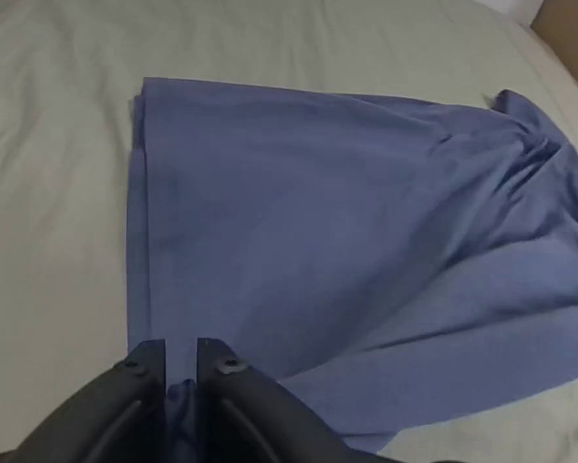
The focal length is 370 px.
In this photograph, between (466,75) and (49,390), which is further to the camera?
(466,75)

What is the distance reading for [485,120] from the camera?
1.255ft

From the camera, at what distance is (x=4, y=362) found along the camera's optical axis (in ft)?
0.501

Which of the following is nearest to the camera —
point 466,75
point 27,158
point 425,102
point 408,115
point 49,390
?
point 49,390

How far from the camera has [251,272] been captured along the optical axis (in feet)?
0.697

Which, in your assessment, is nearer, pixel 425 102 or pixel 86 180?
pixel 86 180

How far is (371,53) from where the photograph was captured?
429mm

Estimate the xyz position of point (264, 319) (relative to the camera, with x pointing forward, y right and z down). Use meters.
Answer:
(0.200, -0.012, 0.048)

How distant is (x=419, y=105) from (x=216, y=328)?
0.304 metres

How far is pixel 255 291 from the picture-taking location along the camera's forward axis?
0.207 metres

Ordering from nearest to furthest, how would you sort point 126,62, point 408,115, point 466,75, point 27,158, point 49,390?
point 49,390, point 27,158, point 126,62, point 408,115, point 466,75

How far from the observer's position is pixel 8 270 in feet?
0.579

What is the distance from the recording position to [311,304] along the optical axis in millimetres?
213

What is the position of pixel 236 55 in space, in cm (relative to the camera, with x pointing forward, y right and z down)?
(34.8, -4.7, -17.9)

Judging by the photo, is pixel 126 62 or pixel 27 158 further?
pixel 126 62

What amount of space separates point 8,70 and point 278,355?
0.342 meters

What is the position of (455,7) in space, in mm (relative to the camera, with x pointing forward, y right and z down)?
(695, 408, -469)

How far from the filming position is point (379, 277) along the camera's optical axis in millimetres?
234

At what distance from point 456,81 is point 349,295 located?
0.391m

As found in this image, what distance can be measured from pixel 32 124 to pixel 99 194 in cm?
9.5

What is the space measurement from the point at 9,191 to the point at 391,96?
0.368m

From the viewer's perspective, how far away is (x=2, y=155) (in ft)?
0.695

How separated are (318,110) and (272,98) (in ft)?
0.127
